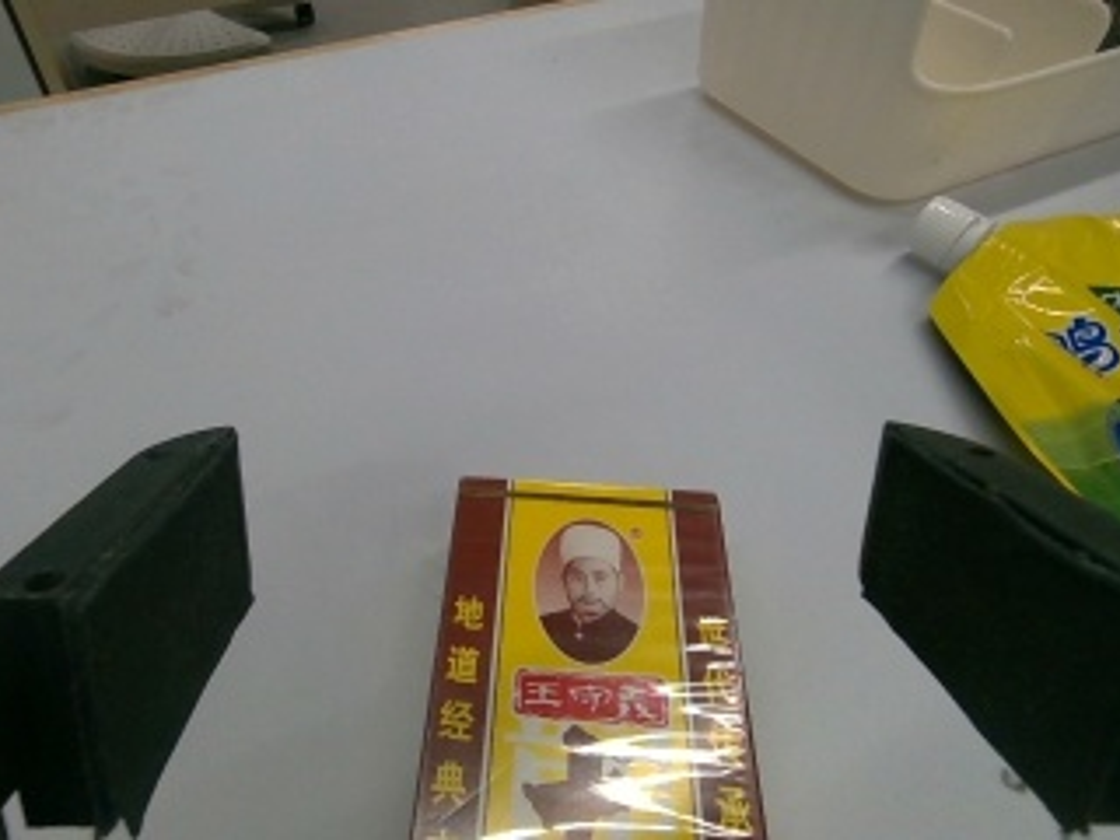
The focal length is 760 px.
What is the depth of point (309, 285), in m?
0.262
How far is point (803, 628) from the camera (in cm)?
17.3
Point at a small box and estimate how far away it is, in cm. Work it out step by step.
Pixel: (586, 729)
Endpoints: (435, 659), (740, 659)
Size in pixels = 740 - 435 = 305 px
Real size ≈ 5.8 cm
Depth = focal length × real size / size in pixels = 760 × 5.8 / 305 = 14.5 cm
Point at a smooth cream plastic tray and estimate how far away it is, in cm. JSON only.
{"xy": [915, 92], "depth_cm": 25.4}
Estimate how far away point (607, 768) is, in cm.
13.0
